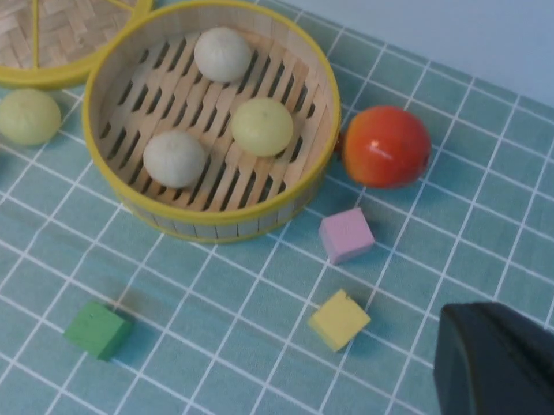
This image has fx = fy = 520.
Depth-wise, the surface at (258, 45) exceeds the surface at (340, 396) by 9 cm.
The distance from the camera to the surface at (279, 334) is 45 cm.
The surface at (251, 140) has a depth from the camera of 46 cm.
